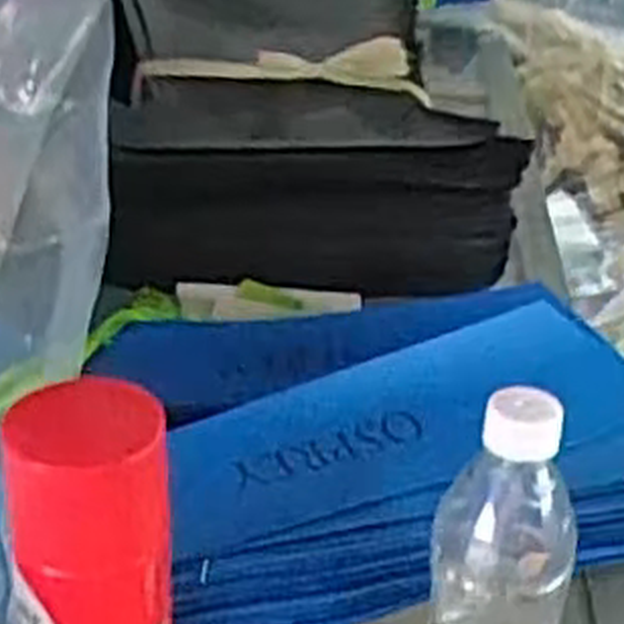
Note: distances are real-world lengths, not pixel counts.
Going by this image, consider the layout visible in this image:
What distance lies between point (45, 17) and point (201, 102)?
346mm

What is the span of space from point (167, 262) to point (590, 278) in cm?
82.0

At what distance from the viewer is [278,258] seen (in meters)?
0.920

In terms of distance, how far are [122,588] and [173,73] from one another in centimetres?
59.1

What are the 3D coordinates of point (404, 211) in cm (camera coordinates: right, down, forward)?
(6.8, -7.3, 90.2)

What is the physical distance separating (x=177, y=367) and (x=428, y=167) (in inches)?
9.35

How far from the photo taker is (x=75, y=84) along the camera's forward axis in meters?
0.604

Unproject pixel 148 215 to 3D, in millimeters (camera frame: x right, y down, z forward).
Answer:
(-116, -68, 878)

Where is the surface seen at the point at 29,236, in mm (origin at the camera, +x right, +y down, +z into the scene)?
(-143, -38, 627)

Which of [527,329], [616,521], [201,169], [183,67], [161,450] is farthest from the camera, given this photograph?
[183,67]

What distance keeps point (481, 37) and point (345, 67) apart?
0.560 meters

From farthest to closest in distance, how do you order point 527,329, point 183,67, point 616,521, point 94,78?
1. point 183,67
2. point 527,329
3. point 616,521
4. point 94,78

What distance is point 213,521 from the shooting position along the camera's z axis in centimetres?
65.0

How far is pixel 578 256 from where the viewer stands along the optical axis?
5.110 feet

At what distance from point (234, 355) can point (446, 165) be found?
0.698 ft

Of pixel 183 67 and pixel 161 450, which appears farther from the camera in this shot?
pixel 183 67

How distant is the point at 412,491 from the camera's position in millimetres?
682

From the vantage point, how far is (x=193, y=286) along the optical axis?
0.912 m

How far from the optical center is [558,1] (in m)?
1.599

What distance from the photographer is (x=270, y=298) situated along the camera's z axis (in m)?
0.915

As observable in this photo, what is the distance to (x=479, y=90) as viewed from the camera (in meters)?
1.505

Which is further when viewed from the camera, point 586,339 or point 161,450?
point 586,339
